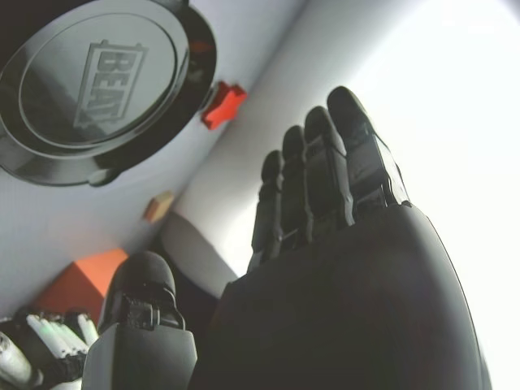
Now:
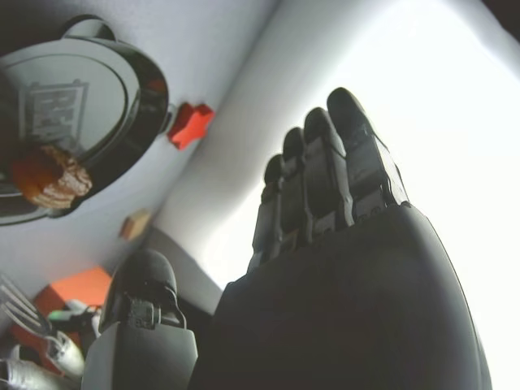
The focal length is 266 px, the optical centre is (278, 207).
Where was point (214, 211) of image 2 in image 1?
[236, 197]
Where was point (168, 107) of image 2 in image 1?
[212, 80]
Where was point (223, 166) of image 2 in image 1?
[247, 151]
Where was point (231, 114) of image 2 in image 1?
[261, 98]
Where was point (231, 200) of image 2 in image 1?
[253, 185]
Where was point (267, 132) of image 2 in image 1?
[295, 117]
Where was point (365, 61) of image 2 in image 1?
[399, 46]
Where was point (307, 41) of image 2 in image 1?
[342, 25]
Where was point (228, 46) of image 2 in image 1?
[267, 27]
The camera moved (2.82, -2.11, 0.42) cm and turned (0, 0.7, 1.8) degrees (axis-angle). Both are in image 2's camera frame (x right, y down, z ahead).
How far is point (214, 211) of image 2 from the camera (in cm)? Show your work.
In image 1: (236, 197)
Lens distortion: small
Corrected for the turn = (236, 197) rotated by (0, -0.7, -1.8) degrees = (232, 198)
Parallax in x = 232 - 214 = 18 px
Pixels from centre = 232 - 278 = -46 px
Depth = (focal length · move right - pixels from centre · move ahead) / parallax = (266 · 2.82 - (-46) · 0.42) / 18 = (750.12 - (-19.32)) / 18 = 769.44 / 18 = 42.7 cm
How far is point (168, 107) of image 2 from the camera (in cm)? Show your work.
In image 1: (212, 80)
Lens distortion: small
Corrected for the turn = (212, 80) rotated by (0, -0.7, -1.8) degrees = (205, 82)
Parallax in x = 205 - 168 = 37 px
Pixels from centre = 205 - 278 = -73 px
Depth = (focal length · move right - pixels from centre · move ahead) / parallax = (266 · 2.82 - (-73) · 0.42) / 37 = (750.12 - (-30.66)) / 37 = 780.78 / 37 = 21.1 cm
